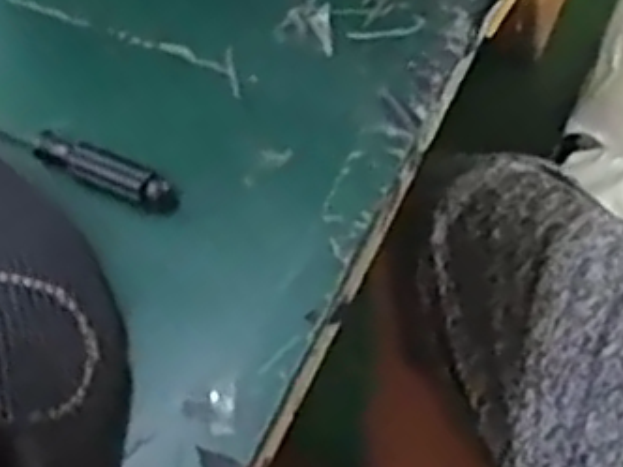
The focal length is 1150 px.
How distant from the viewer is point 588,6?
1.416 meters

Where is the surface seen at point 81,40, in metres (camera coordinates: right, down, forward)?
(-0.096, -0.081, 0.482)

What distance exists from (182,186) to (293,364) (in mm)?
85

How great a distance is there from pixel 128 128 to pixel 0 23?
82mm

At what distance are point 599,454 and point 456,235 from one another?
0.141 metres

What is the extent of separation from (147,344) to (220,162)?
77 millimetres

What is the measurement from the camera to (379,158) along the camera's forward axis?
0.439 metres

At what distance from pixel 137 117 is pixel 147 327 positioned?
0.294ft

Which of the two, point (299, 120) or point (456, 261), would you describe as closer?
point (299, 120)

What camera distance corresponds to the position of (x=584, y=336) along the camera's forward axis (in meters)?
0.590

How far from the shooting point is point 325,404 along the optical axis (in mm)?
1072

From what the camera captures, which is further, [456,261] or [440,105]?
[456,261]

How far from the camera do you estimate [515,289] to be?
623 millimetres

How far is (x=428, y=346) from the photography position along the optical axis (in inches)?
25.72

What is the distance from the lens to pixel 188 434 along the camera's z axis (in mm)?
401

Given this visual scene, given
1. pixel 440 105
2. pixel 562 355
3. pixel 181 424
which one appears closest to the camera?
pixel 181 424

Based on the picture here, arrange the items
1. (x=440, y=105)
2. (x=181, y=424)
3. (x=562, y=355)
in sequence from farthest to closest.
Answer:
(x=562, y=355)
(x=440, y=105)
(x=181, y=424)

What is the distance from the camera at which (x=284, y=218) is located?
43.4cm

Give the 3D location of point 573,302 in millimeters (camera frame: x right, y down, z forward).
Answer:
(136, 36, 599)

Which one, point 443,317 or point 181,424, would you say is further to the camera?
point 443,317

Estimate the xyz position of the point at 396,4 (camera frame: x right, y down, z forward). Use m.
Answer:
(0.035, -0.094, 0.471)

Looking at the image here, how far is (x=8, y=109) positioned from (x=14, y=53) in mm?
30

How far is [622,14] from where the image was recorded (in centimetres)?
114.4
